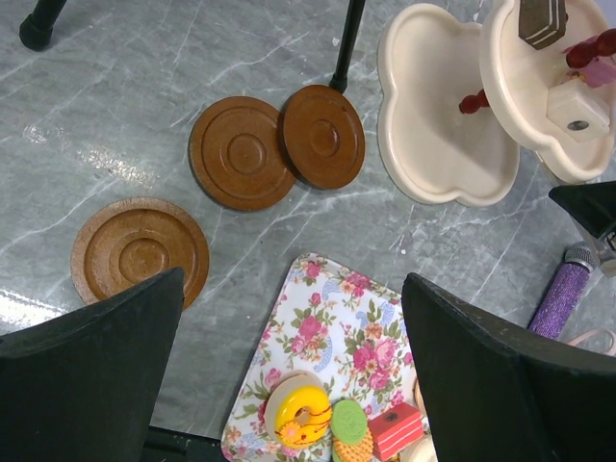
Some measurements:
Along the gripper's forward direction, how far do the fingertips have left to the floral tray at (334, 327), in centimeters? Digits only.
10.4
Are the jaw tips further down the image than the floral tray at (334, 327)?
no
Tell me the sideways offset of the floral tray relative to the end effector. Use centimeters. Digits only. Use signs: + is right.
3.5
